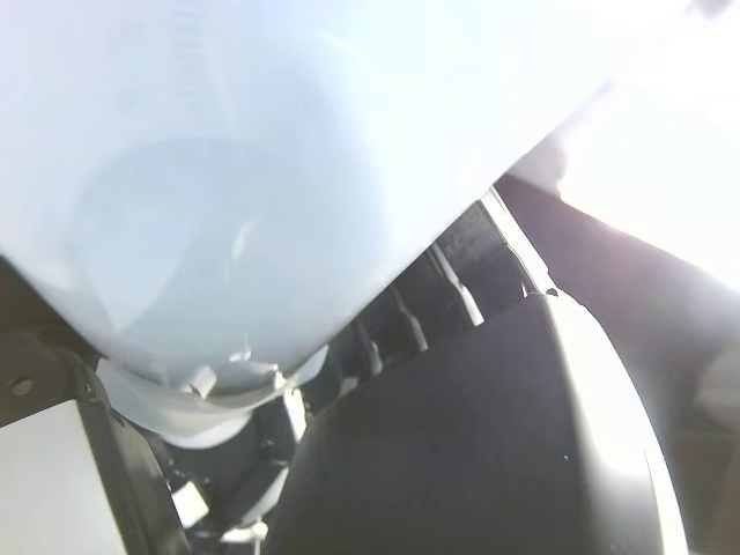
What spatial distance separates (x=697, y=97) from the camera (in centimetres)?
32.9

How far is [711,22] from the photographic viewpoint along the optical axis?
290 millimetres

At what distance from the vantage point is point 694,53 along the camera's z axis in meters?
0.308

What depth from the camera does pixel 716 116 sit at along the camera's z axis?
33.3 cm

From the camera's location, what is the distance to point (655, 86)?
33.4 centimetres

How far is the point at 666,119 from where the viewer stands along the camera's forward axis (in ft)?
1.147
